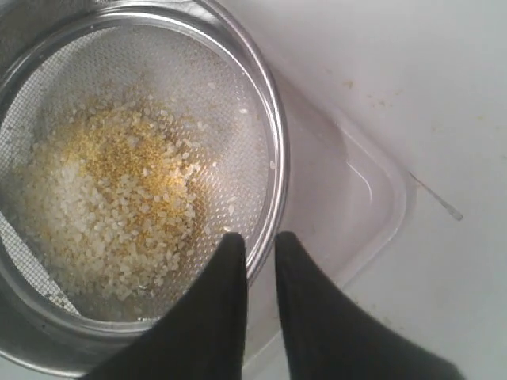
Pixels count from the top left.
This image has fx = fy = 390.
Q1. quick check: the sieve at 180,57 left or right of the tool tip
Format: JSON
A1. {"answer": "left"}

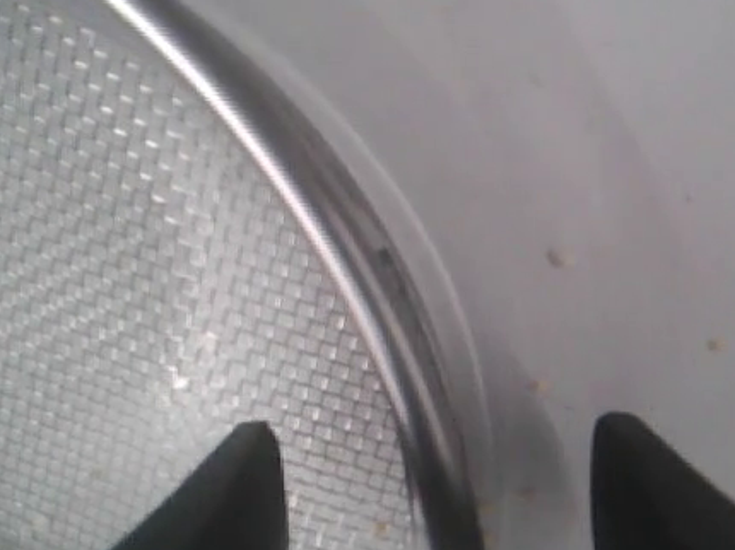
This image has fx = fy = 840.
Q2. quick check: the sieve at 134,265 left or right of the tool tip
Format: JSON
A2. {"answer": "left"}

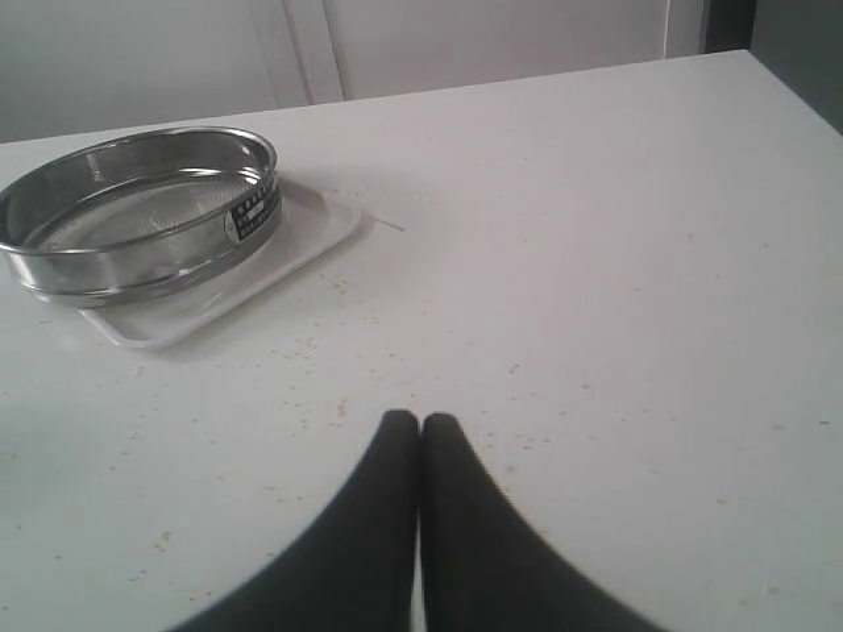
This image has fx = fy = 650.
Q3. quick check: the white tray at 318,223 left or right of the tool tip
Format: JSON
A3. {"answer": "left"}

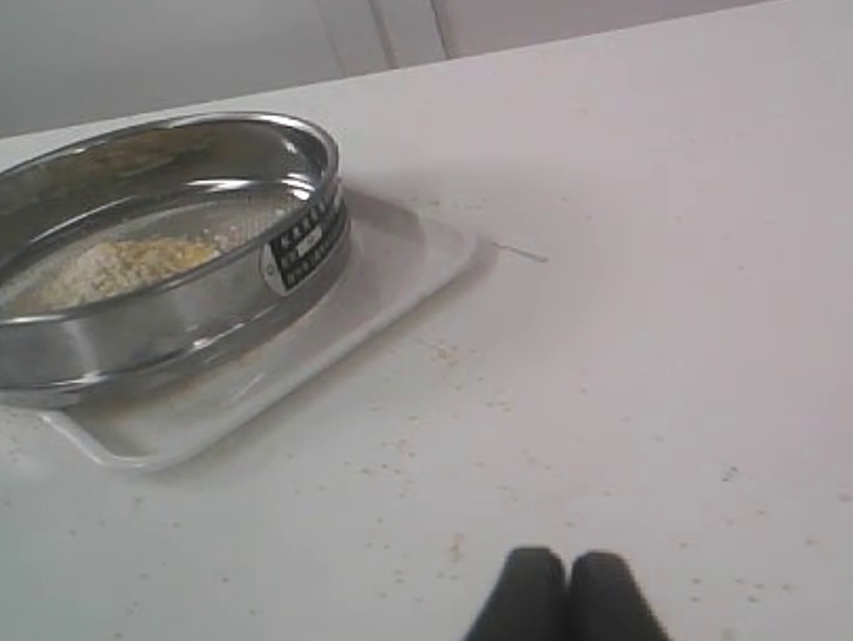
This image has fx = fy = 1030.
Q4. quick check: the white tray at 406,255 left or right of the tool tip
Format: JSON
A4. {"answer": "left"}

